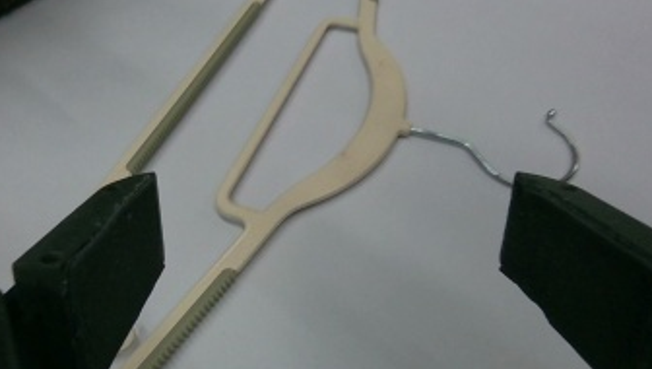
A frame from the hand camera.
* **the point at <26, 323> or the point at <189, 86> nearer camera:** the point at <26, 323>
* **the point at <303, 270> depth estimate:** 17.9 cm
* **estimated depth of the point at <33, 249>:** 6.4 cm
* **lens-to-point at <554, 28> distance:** 25.9 cm
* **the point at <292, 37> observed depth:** 26.7 cm
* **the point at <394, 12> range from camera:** 27.6 cm
